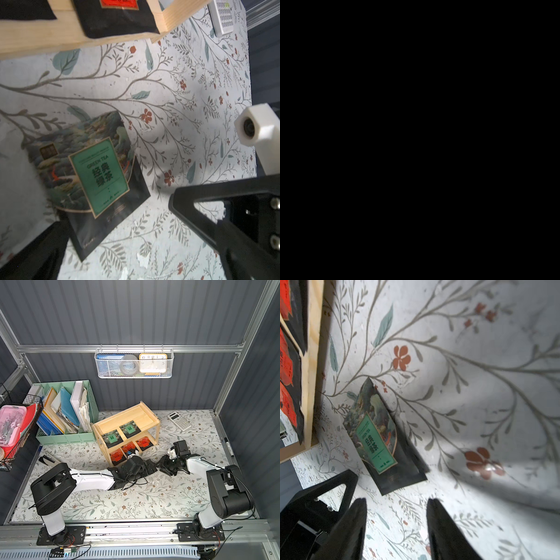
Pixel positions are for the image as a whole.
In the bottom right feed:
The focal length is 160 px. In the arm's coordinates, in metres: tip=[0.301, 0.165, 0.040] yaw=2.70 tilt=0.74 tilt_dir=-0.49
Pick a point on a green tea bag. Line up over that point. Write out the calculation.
Green tea bag: at (382, 445)
Spot straight below the gripper: (429, 474)
Error right in the picture ≈ -0.045 m
Error up in the picture ≈ 0.007 m
Picture right, in the arm's axes = (cos(yaw), sin(yaw)) = (cos(2.70), sin(2.70)) = (-0.904, 0.427)
Picture up, in the arm's axes = (-sin(yaw), cos(yaw)) = (-0.427, -0.904)
Move = error right · picture right + error up · picture up = -0.045 · (-0.904, 0.427) + 0.007 · (-0.427, -0.904) = (0.038, -0.026) m
New position = tip + move = (0.301, 0.165) + (0.038, -0.026) = (0.339, 0.139) m
Distance to move = √(0.038² + (-0.026)²) = 0.046 m
Lined up already (within 0.02 m)? 0.046 ≥ 0.02, so no
